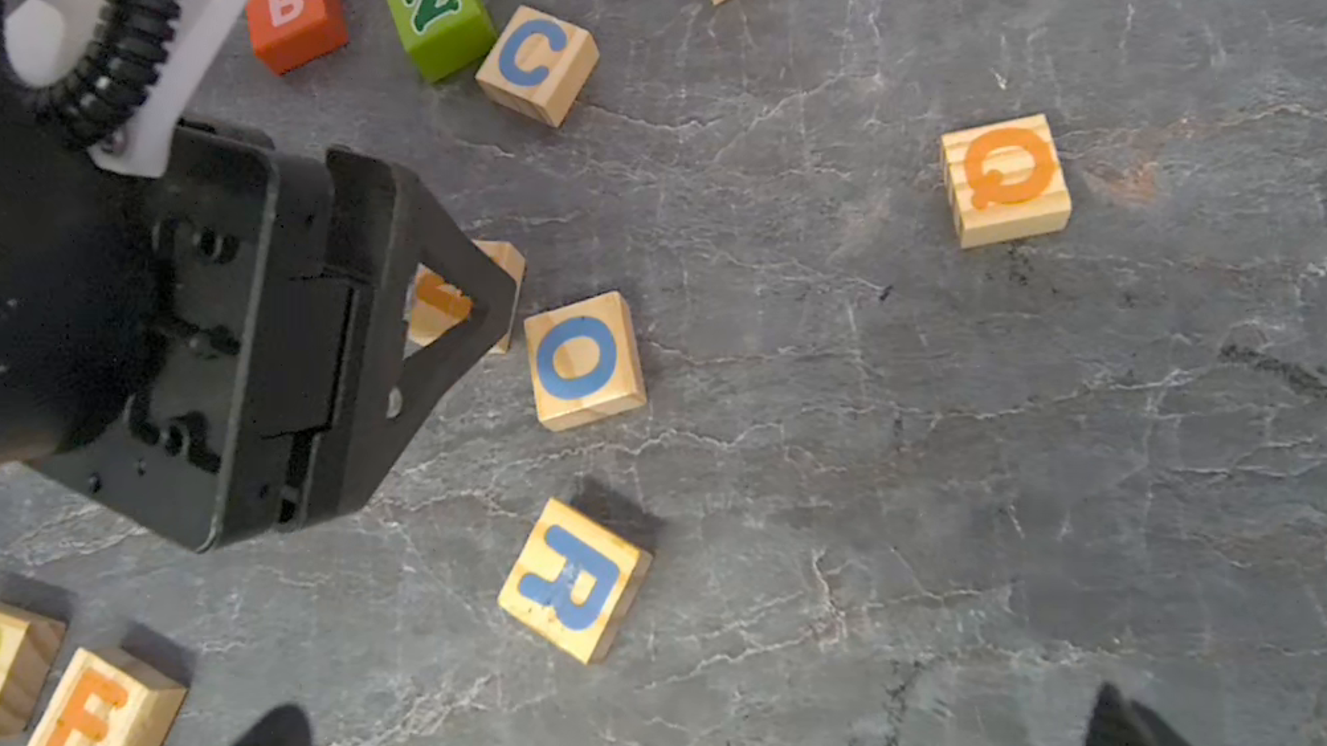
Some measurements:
Q: Measure the width of the block seen at x=571, y=587 from the image.
A: 3 centimeters
B: 2 centimeters
A: A
Q: The block seen at x=571, y=587 is how far from the camera?
A: 23 centimeters
B: 15 centimeters
C: 35 centimeters
D: 10 centimeters
A: A
